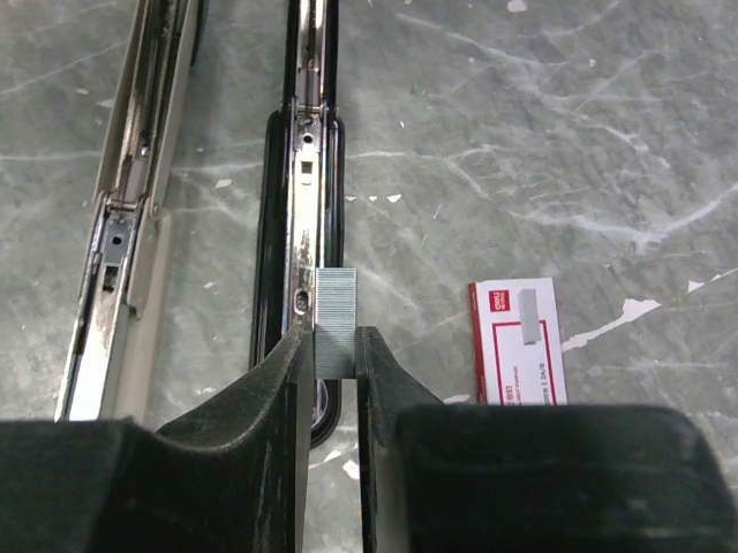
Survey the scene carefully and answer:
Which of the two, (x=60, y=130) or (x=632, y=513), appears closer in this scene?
(x=632, y=513)

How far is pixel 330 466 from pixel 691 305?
20.2cm

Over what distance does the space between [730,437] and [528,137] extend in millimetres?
183

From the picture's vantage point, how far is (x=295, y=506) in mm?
94

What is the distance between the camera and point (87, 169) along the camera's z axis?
227 mm

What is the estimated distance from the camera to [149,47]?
0.703 ft

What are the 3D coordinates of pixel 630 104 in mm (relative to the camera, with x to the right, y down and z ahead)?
(144, -95, 277)

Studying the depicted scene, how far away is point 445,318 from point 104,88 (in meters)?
0.20

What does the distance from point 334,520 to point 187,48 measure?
22.3 cm

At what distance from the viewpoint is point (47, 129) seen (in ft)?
0.74

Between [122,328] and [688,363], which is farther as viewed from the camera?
[688,363]

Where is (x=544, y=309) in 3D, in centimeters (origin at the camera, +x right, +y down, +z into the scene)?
(8.3, 1.5, 23.8)

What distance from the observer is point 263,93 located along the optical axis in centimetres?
24.6

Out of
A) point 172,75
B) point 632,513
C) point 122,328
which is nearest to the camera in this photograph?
point 632,513

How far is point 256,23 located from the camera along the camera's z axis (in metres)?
0.25

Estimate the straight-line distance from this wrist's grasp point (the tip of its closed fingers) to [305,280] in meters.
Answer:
0.07

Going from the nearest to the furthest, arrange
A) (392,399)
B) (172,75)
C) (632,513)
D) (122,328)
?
(632,513), (392,399), (122,328), (172,75)

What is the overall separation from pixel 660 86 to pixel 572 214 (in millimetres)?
97

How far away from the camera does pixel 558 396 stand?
23.2 cm

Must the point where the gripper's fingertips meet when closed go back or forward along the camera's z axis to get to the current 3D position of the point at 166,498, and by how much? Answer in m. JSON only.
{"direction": "back", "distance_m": 0.107}

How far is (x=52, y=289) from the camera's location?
21.6 cm

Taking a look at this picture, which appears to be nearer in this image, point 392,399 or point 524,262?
point 392,399

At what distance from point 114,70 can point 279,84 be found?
7.9 centimetres

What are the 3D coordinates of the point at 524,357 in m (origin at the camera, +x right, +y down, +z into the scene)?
(0.071, 0.038, 0.233)

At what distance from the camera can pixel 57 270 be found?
218 millimetres

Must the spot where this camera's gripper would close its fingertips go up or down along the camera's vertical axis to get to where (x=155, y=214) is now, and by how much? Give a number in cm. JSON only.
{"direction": "up", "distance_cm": 4.4}

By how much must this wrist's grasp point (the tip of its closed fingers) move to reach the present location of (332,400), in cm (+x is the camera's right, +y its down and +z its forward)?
(-0.7, 3.7, 7.3)
